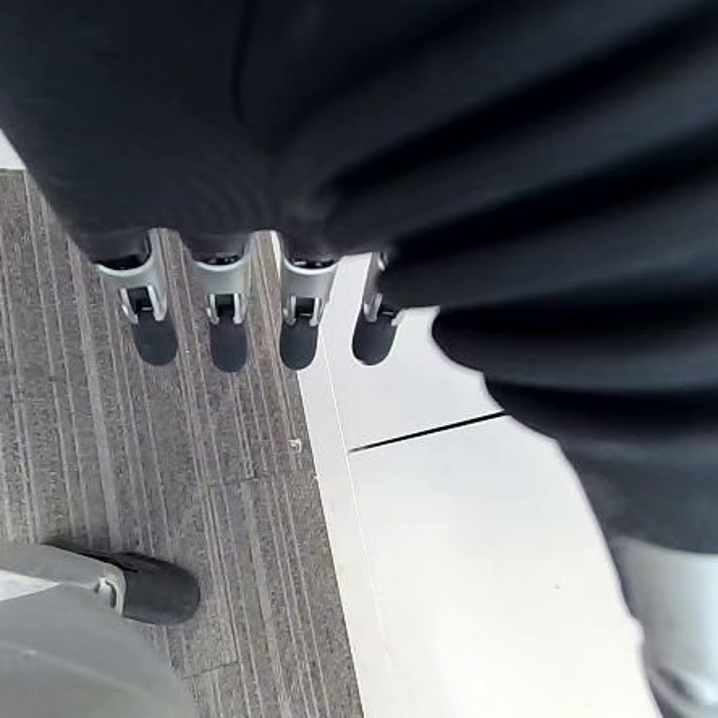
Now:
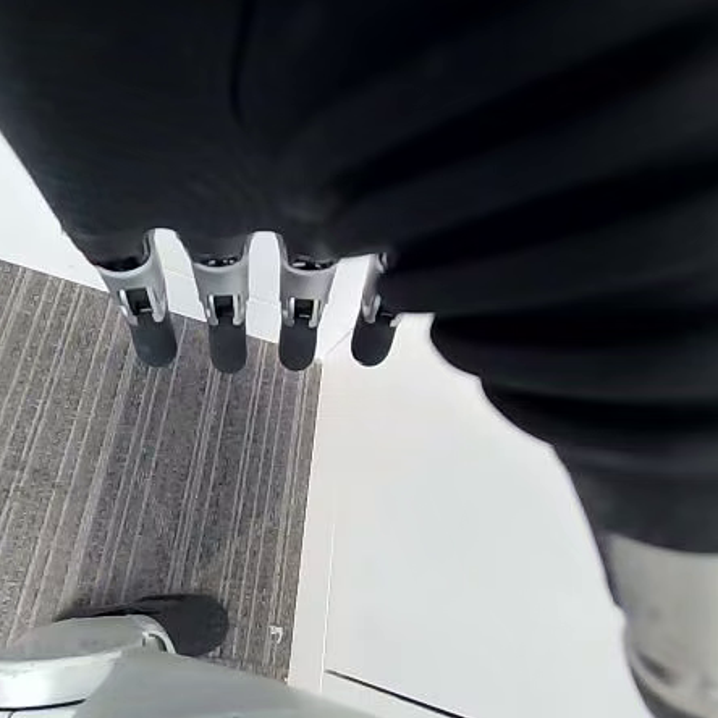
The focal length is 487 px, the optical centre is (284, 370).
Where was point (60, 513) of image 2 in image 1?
[67, 398]
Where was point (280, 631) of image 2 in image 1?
[299, 437]
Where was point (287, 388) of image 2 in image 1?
hidden
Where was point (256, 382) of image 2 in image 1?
hidden
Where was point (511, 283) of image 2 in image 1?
on the gripper
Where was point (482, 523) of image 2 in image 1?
hidden
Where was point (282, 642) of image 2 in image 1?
[303, 446]
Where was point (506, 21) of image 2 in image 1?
on the gripper
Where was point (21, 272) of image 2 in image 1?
out of view
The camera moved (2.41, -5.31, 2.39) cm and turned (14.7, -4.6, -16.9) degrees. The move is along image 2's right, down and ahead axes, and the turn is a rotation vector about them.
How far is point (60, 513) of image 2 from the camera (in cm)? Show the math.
Same point in image 1: (67, 398)
Lens distortion: small
With the camera's turn undone = (67, 398) rotated by (-14.7, 4.6, 16.9) degrees = (89, 463)
Parallax in y = 463 - 513 = -50 px
Pixels from centre = 463 - 370 = 93 px
Depth = (focal length * move down - pixels from centre * move ahead) / parallax = (487 * (-5.31) - 93 * 2.39) / (-50) = (-2585.97 - 222.27) / (-50) = -2808.24 / (-50) = 56.2 cm
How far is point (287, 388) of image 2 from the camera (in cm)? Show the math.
Same point in image 1: hidden, so can't triangulate
Depth by eye ≈ 70.6 cm
